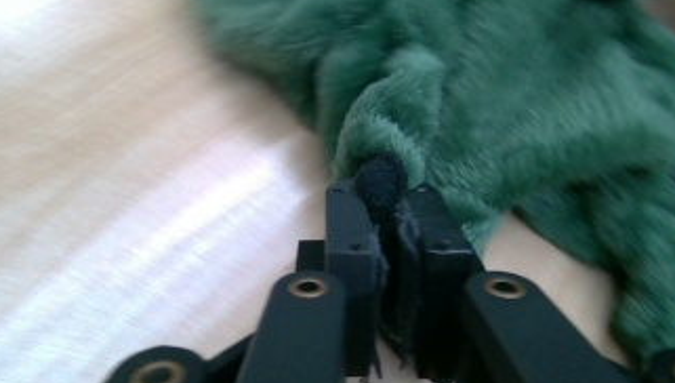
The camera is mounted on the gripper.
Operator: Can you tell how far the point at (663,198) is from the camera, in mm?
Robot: 139 millimeters
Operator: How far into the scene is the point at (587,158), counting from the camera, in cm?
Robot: 13 centimeters
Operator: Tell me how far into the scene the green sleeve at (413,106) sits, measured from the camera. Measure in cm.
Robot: 10 centimeters
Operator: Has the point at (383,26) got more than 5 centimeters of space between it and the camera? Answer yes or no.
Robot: yes
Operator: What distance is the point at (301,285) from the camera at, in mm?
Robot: 71 millimeters
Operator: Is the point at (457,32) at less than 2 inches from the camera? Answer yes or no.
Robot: no
